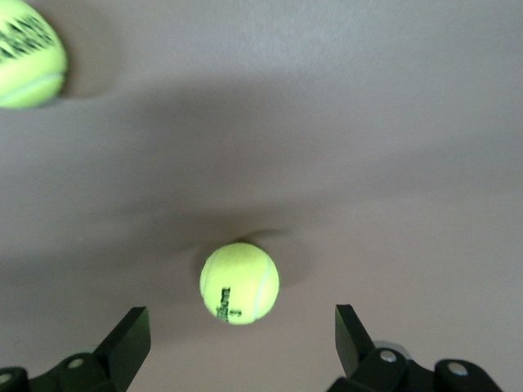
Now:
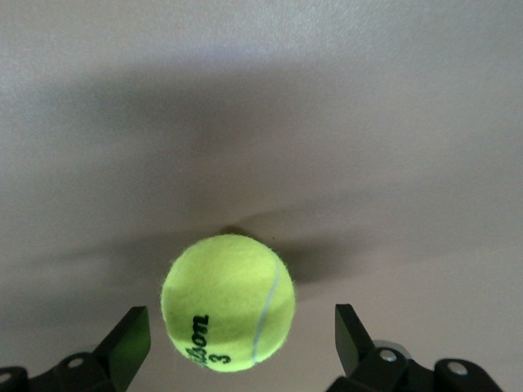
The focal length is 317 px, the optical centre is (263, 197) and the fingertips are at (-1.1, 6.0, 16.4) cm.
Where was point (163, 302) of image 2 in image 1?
[201, 285]
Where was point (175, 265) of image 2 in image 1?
[208, 262]
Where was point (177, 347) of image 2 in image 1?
[210, 308]
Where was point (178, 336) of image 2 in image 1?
[213, 300]
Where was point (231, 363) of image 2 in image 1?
[242, 316]
